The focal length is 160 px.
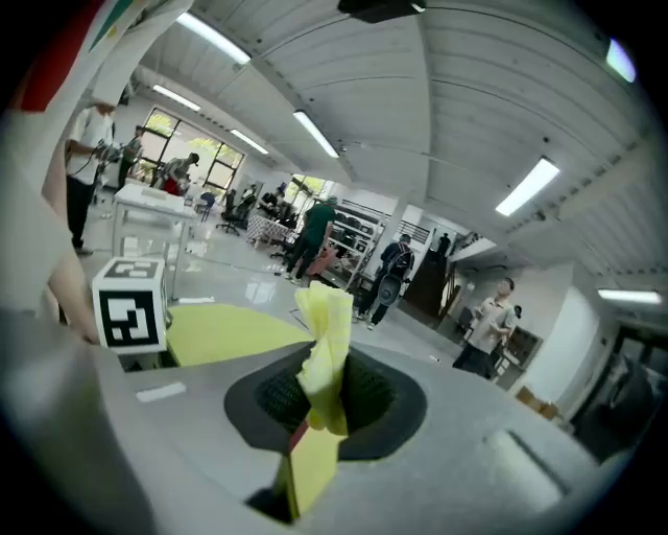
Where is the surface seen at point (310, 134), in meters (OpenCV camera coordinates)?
(-0.398, -2.632, 2.658)

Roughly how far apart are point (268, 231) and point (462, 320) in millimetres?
5345

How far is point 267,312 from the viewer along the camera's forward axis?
165.0 centimetres

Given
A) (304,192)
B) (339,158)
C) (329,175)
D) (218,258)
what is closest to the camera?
(218,258)

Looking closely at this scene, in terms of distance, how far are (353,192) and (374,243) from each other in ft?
7.644

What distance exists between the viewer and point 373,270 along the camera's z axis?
355.0cm

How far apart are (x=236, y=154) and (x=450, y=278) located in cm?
846.4

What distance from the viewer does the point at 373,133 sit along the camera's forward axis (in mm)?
2018

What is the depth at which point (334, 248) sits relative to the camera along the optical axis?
3.495 m

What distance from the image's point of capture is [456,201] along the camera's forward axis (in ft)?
8.195

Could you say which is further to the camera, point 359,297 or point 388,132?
point 359,297

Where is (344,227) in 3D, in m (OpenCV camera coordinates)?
(0.332, -0.816, 3.458)

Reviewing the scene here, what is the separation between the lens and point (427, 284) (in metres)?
4.800

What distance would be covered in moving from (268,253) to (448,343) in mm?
4588

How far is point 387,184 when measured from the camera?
348.5 centimetres

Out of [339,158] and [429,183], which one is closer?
[429,183]

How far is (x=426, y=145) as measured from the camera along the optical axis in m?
1.567
